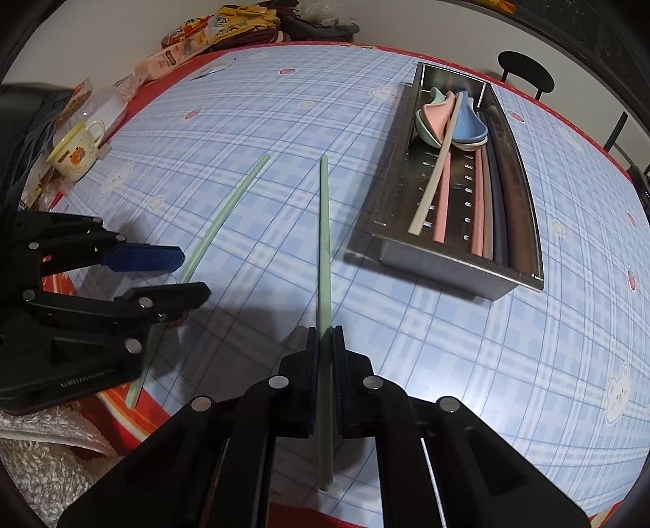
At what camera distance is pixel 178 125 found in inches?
10.14

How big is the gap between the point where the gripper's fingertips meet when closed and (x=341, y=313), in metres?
0.017

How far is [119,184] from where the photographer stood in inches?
8.65

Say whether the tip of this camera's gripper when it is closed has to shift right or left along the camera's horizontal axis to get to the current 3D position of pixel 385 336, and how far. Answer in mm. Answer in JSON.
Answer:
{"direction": "right", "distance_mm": 32}

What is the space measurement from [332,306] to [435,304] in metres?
0.060

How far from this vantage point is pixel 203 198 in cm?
18.4

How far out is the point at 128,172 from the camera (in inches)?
8.95

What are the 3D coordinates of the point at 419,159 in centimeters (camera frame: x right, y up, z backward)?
(7.9, 9.2, -18.2)

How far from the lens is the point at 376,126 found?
0.677ft

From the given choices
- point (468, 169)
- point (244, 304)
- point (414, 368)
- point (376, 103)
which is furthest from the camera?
point (376, 103)

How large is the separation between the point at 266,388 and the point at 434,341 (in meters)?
0.094

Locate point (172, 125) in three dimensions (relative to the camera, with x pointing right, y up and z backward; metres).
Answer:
(-0.216, 0.205, -0.262)

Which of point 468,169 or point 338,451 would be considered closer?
point 338,451

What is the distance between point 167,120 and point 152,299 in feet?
1.105

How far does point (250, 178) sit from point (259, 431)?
17.1 cm

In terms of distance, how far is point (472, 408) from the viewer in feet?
0.342

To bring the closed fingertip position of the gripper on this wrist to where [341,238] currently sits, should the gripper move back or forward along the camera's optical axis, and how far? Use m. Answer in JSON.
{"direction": "forward", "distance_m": 0.026}

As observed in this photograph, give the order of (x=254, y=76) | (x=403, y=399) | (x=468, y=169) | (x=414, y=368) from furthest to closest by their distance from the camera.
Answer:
(x=254, y=76)
(x=468, y=169)
(x=414, y=368)
(x=403, y=399)

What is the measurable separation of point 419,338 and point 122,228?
270mm

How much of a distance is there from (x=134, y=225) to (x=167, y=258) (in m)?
0.090

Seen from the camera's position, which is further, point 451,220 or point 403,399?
point 451,220

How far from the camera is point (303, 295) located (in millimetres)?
142

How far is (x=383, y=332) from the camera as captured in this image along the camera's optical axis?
0.422 ft

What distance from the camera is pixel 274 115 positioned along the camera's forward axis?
0.230 m

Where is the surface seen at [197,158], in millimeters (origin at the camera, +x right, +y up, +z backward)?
(-128, 114, -212)

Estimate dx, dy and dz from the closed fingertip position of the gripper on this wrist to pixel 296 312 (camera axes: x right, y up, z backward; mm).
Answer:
(-16, 13, -9)
